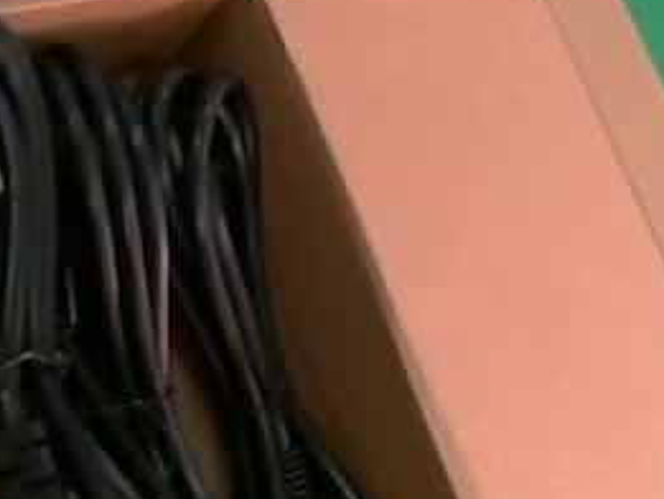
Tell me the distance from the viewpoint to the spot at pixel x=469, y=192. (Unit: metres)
0.322 metres

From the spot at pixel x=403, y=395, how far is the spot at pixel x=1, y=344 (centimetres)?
11.5 centimetres

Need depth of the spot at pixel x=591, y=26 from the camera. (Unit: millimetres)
423 millimetres

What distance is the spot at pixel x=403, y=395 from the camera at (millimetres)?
274 millimetres

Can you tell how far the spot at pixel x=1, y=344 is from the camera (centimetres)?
20.1 centimetres

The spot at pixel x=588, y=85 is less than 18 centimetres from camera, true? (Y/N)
N

